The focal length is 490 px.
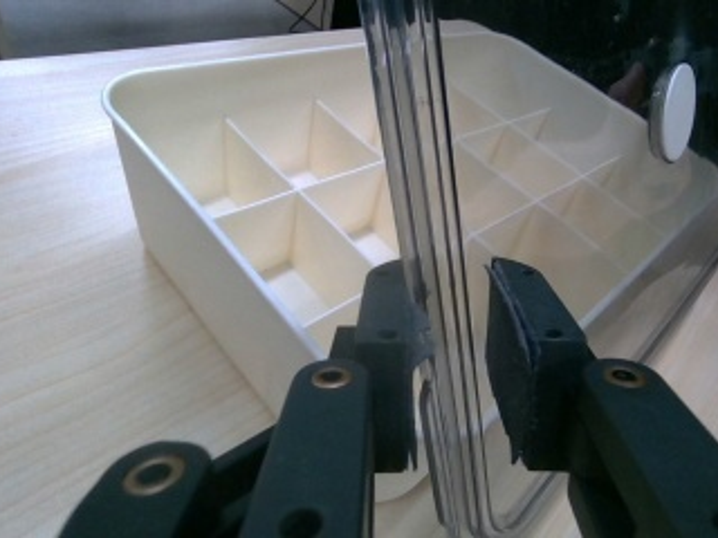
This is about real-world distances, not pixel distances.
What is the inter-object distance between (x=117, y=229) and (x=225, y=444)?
0.412ft

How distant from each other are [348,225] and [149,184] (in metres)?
0.109

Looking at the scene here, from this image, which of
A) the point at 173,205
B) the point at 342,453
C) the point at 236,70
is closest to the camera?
the point at 342,453

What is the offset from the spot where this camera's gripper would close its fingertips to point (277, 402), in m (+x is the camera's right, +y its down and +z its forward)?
(-0.051, 0.043, 0.076)

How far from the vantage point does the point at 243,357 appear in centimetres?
19.7

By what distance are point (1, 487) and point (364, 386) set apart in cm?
16.5

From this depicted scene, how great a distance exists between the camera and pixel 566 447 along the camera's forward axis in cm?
7.8

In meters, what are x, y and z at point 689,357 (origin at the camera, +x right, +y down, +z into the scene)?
(0.201, 0.054, 0.278)

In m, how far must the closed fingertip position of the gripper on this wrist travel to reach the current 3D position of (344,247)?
0.108

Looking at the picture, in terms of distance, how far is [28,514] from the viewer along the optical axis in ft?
0.547

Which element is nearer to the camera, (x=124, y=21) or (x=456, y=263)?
(x=456, y=263)

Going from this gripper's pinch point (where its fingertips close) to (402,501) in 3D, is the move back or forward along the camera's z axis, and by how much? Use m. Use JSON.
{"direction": "forward", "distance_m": 0.078}

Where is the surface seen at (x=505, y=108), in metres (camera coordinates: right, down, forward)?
(0.038, -0.042, 0.123)

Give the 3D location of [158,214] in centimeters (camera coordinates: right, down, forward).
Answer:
(-8.0, -2.2, 20.3)

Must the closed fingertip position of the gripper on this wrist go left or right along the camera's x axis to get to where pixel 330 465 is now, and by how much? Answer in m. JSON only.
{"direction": "left", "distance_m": 0.023}

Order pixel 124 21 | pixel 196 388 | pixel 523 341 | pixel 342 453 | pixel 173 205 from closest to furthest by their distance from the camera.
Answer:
1. pixel 342 453
2. pixel 523 341
3. pixel 173 205
4. pixel 196 388
5. pixel 124 21

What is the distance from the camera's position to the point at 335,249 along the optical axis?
0.222 metres

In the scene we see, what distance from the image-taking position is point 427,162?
0.078m

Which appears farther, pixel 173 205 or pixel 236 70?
pixel 236 70

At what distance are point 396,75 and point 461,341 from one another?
4.7cm

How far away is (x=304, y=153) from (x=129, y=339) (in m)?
0.146

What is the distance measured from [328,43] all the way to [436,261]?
435 millimetres

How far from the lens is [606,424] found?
0.061 m

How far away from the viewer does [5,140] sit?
0.278 m

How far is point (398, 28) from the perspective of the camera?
0.231 ft

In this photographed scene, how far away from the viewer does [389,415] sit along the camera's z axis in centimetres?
8.0

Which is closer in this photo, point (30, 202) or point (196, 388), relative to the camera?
point (196, 388)
